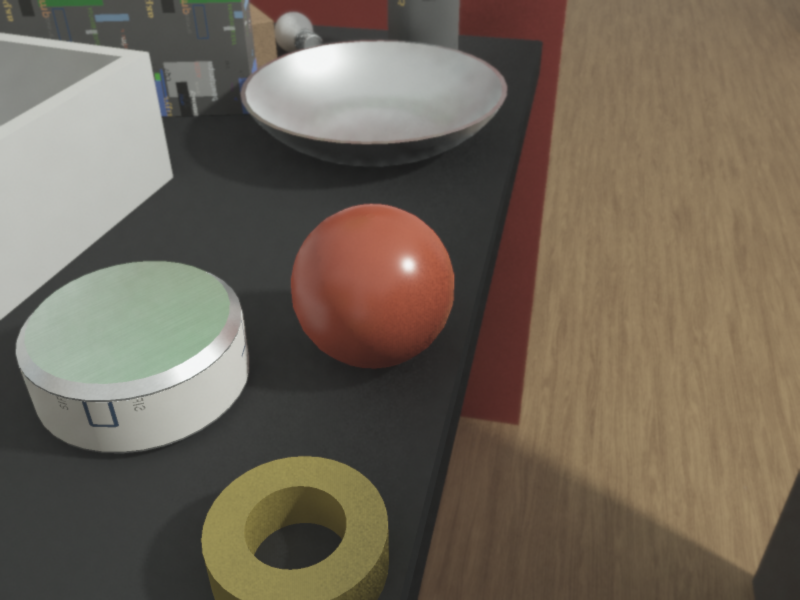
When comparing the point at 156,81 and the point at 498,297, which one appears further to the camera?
the point at 498,297

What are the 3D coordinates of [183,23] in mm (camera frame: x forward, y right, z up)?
(512, -136, 174)

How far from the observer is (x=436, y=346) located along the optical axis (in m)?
0.35

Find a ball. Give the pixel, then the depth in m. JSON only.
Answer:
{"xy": [372, 286], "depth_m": 0.300}

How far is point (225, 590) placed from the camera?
0.24 meters

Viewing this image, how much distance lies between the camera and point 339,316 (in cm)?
30.5

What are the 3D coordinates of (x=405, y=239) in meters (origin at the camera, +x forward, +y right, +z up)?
(0.308, 0.002, 0.023)

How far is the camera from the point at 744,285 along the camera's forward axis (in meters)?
1.51

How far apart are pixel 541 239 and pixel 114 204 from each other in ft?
4.23

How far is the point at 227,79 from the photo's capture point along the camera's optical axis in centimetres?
53.5

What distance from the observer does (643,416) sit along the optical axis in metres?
1.24

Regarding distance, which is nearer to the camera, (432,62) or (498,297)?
(432,62)

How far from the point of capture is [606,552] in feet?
3.43

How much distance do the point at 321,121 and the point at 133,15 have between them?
132 mm

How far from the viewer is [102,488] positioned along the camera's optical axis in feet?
0.96

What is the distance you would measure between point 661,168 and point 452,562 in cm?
119.4

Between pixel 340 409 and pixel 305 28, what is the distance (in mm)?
393

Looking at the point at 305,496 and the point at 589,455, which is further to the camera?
the point at 589,455
